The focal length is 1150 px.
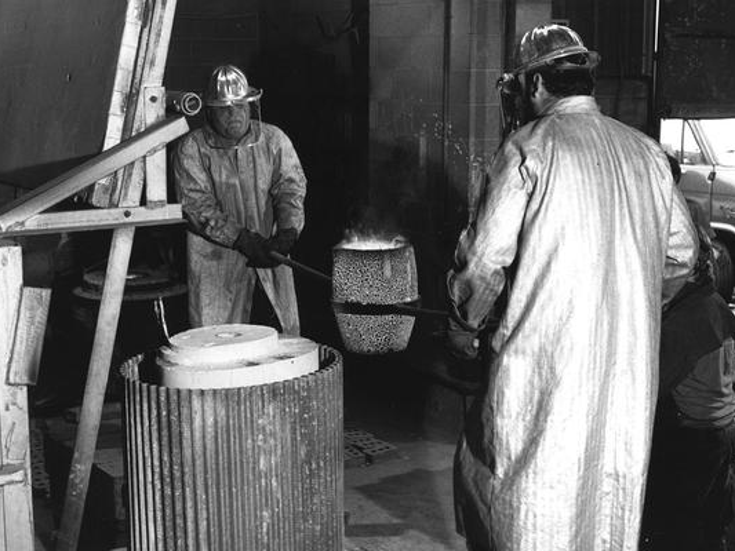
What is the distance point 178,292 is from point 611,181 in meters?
3.95

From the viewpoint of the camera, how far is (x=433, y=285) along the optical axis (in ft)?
24.8

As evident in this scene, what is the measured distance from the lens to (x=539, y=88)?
133 inches

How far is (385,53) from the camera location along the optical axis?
7.64m

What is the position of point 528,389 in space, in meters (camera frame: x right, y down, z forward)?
(0.45, 0.32, 3.21)

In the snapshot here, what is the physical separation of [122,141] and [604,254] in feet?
5.03

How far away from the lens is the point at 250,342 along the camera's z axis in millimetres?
3568

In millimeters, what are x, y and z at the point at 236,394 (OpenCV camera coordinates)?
(-379, 345, 3324)

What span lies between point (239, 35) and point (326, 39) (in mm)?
880

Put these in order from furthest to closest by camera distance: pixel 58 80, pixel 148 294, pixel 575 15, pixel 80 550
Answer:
1. pixel 575 15
2. pixel 148 294
3. pixel 80 550
4. pixel 58 80

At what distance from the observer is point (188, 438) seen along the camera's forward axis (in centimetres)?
333

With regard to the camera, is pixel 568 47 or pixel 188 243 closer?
pixel 568 47

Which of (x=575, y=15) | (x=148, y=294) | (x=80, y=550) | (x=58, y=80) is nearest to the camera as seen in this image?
(x=58, y=80)

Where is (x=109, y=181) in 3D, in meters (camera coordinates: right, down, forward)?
(-0.82, -0.30, 3.64)

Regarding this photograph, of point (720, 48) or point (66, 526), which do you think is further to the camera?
point (720, 48)

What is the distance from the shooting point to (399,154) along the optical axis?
7680 millimetres

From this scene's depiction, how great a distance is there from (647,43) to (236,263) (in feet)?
16.9

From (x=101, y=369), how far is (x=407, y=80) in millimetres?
4260

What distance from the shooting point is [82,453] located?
3768mm

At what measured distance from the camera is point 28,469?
3522 mm

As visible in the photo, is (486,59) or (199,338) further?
(486,59)

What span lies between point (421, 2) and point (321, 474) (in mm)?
4396

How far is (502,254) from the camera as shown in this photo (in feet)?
10.5
